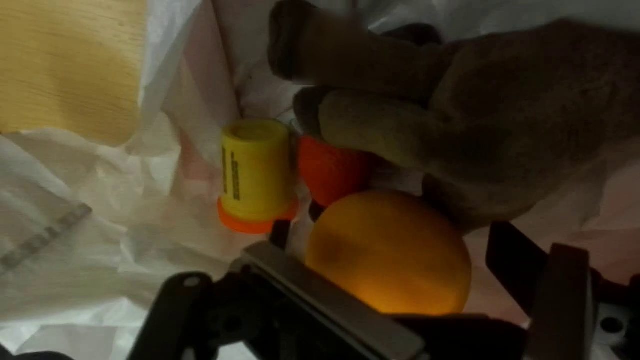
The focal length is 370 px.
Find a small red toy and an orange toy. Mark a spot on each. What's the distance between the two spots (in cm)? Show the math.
Small red toy: pixel (330, 170), depth ≈ 19.9 cm
Orange toy: pixel (390, 255), depth ≈ 15.3 cm
Difference in the image plane ≈ 4.4 cm
Depth difference = 19.9 − 15.3 = 4.6 cm
Straight-line distance = √(difference in the image plane² + depth difference²) = √(4.4² + 4.6²) = 6.4 cm
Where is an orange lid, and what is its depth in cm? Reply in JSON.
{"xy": [248, 225], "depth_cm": 23.1}
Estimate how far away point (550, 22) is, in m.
0.156
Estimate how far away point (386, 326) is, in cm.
8.0
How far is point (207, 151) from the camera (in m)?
0.253
